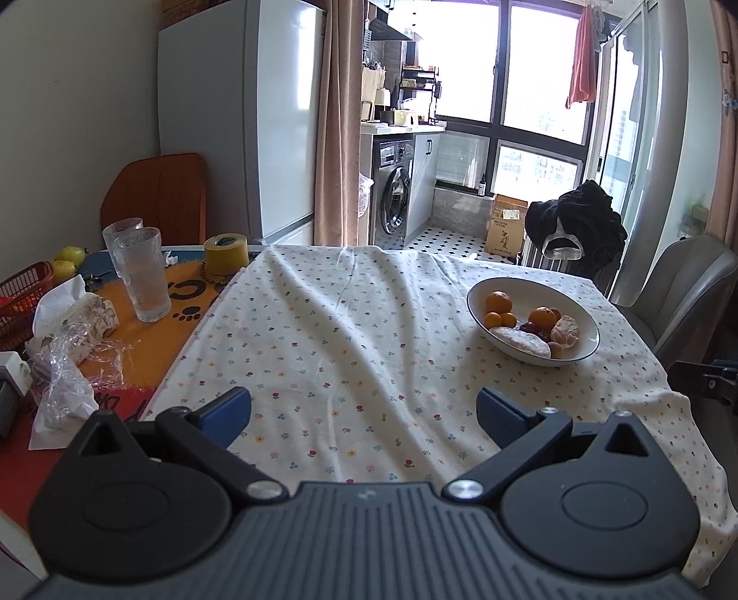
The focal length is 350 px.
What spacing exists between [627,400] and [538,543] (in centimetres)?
45.4

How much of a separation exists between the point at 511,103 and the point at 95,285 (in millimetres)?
2962

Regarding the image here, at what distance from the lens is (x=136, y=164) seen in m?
0.994

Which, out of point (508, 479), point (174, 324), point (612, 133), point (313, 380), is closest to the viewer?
point (508, 479)

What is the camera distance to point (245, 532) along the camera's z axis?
0.046 metres

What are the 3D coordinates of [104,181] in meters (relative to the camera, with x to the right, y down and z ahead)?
(-0.959, -0.468, 0.930)

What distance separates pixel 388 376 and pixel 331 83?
3.916ft

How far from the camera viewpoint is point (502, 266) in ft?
2.184

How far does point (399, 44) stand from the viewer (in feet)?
7.601

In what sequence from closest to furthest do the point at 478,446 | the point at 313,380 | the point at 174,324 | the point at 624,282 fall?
1. the point at 478,446
2. the point at 313,380
3. the point at 174,324
4. the point at 624,282

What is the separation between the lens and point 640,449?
62 millimetres

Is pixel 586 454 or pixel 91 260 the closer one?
pixel 586 454

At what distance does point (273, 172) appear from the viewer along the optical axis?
1056 mm

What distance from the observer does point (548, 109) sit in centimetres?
215.0

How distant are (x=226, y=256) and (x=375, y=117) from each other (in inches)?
74.75

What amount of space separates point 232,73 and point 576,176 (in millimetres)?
2686

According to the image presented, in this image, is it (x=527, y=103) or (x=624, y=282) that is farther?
(x=527, y=103)

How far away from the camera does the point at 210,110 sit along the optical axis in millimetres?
925

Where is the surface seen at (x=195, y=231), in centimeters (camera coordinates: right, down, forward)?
(-54.3, -24.8, 98.9)

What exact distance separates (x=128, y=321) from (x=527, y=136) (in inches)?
115.96

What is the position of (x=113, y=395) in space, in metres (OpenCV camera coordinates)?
(-0.297, 0.103, 0.317)

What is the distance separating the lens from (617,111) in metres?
1.493
